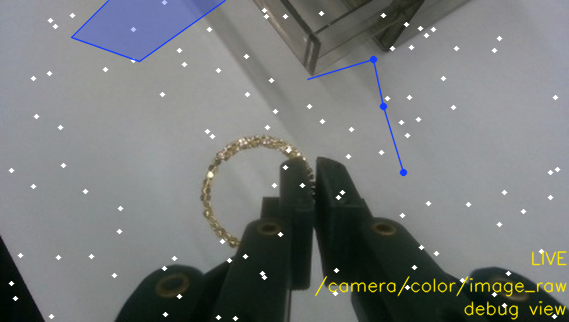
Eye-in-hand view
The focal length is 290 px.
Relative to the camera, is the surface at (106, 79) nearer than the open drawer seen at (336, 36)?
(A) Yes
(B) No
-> (B)
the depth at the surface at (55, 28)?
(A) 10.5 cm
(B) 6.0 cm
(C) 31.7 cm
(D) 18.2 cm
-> (D)
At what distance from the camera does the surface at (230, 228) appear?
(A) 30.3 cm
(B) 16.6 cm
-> (B)
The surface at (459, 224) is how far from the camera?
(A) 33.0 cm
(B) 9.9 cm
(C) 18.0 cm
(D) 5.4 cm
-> (C)
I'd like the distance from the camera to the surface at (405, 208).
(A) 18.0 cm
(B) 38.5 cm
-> (A)
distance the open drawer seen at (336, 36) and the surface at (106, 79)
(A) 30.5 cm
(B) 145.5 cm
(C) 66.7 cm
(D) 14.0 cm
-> (D)
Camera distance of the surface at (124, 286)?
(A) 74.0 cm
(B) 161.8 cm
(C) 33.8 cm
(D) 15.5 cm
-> (D)
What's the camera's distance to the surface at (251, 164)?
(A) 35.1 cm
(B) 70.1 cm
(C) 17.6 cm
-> (C)
